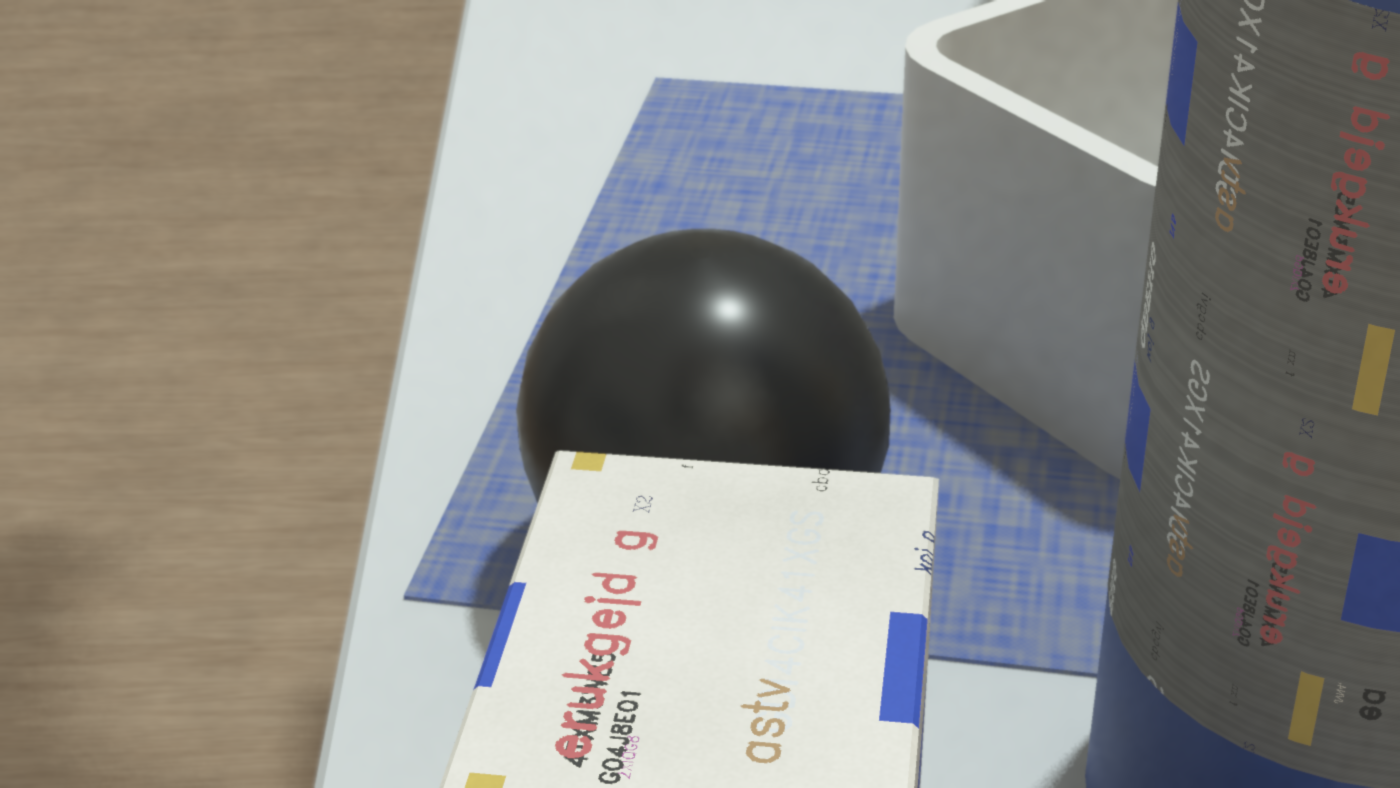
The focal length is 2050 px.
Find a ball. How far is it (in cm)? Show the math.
Location: (705, 362)
Opposite edges: (523, 373), (875, 343)
Apparent span = sqrt((875 - 523)**2 + (373 - 343)**2) = 353 px
Actual span ~ 6.1 cm
Distance from the camera = focal length * actual span / apparent span = 2050 * 6.1 / 353 = 35.4 cm
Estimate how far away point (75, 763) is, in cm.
127.6
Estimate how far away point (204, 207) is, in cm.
187.7
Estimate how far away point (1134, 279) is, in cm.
38.1
